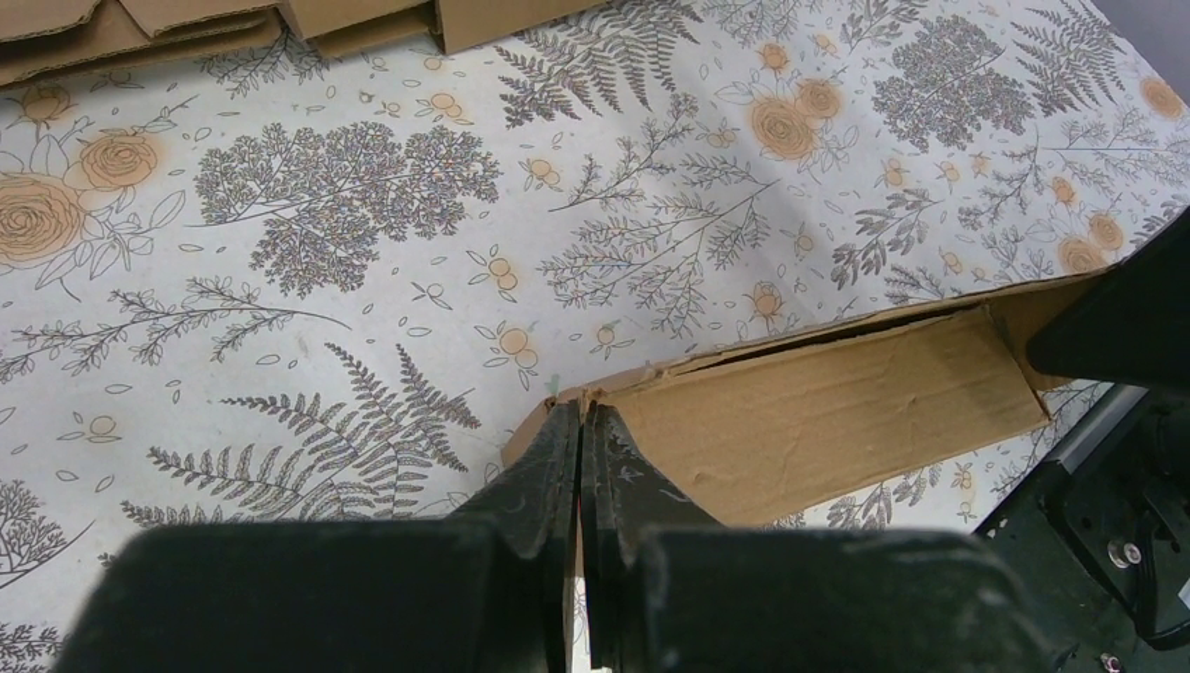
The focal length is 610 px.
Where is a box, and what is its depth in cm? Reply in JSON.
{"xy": [775, 421], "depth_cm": 18.5}
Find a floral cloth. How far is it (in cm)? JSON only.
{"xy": [336, 251], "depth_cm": 26.3}
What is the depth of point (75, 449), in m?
0.21
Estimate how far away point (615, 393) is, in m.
0.17
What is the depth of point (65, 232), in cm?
23.8
